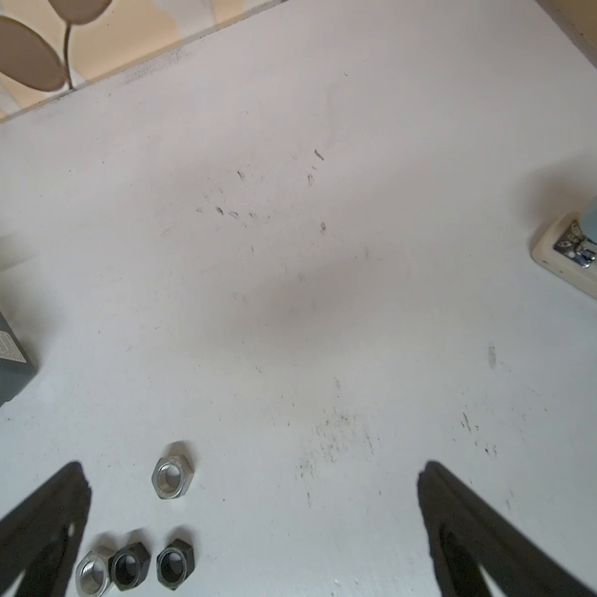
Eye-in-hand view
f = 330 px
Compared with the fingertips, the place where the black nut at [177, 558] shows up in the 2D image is lower.
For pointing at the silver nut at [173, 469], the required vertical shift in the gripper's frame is down.
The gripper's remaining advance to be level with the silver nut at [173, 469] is 3.8 inches.
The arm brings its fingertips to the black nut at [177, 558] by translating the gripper 1.9 inches to the left, 6.0 inches down and 2.3 inches forward.
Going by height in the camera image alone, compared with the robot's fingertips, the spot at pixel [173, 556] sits lower.
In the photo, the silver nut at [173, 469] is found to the left of the gripper.
